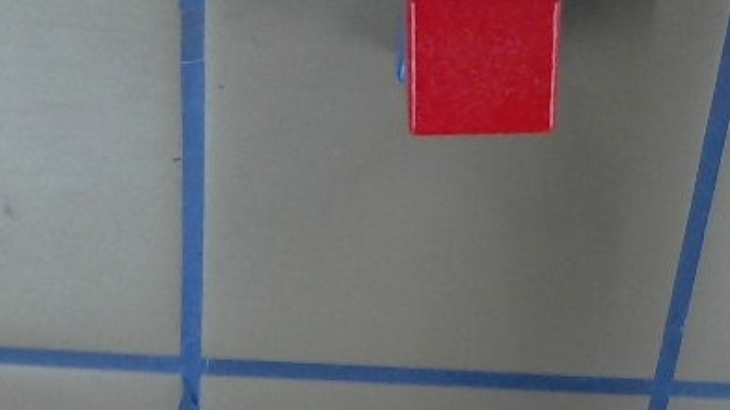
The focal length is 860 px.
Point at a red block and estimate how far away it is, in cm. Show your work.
Position in the image: (483, 27)
Edge pixels: (408, 51), (557, 51)
Size in pixels = 557 - 408 = 149 px
Real size ≈ 4.8 cm
Depth = focal length · real size / size in pixels = 860 · 4.8 / 149 = 27.7 cm
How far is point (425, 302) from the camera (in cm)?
42.2
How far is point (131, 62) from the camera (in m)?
0.377
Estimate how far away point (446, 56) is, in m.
0.274
